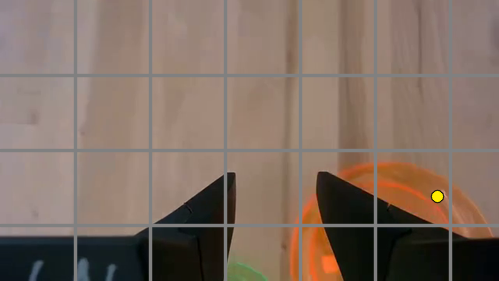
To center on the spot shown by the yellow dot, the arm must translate right.
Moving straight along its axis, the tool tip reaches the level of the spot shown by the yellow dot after 8.5 cm.
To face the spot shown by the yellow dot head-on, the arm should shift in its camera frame down.
